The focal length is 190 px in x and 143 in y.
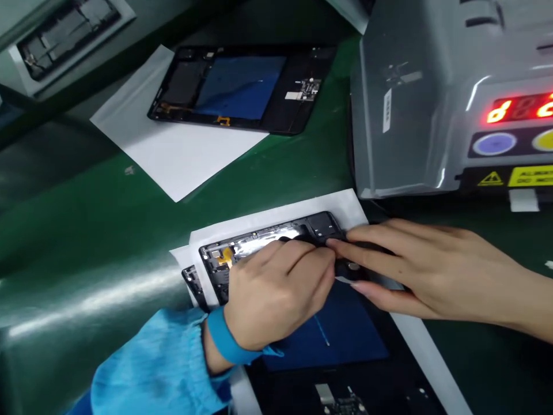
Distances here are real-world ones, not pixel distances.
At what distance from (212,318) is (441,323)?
0.206 metres

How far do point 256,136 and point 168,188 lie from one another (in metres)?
0.147

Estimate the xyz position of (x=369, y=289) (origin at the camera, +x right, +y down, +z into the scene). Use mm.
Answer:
(70, 82, 143)

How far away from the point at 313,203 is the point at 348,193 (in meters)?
0.036

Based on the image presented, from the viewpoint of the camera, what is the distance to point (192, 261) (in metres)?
0.219

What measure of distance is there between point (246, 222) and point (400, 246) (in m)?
0.141

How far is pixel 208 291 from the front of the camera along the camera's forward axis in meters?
0.208

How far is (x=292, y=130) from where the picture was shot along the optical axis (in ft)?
0.749

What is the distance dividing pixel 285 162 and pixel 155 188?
19.0 cm

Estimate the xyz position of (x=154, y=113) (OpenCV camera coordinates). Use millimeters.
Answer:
(-182, -185, 272)

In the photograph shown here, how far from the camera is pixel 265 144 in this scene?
0.232 metres

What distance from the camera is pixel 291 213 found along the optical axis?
0.201 metres

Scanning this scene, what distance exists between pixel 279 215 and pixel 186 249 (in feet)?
0.422

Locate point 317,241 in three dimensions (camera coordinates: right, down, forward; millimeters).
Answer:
(41, 46, 190)

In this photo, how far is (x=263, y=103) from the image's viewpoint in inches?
9.51

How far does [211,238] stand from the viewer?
214mm

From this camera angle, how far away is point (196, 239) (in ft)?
0.725

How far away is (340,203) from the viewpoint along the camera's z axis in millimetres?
194
